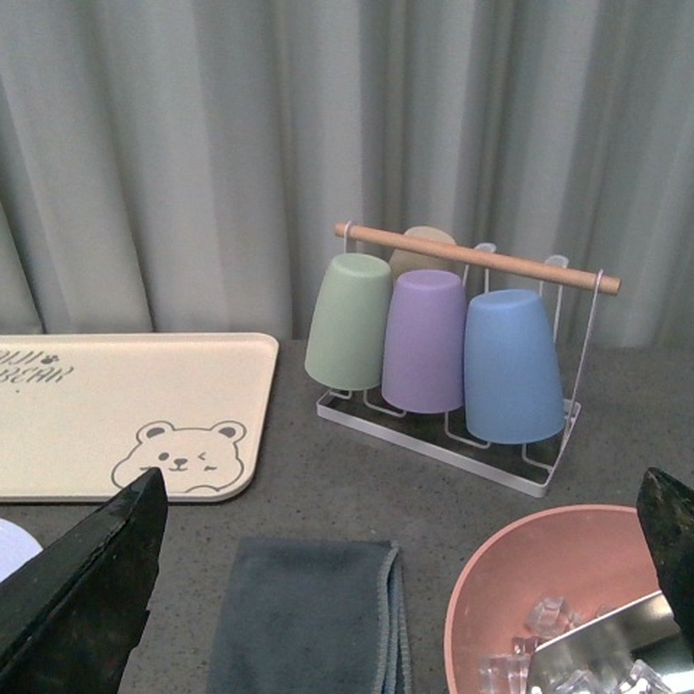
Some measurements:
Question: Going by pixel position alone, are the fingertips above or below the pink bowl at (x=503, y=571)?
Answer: above

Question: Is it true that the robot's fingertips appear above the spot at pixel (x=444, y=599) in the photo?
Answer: yes

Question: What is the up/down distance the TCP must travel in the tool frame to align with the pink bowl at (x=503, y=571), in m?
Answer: down: 0.199

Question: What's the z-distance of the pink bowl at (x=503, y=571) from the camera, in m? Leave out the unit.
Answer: 0.323

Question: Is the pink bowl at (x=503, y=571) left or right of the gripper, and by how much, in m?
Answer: right: 0.081

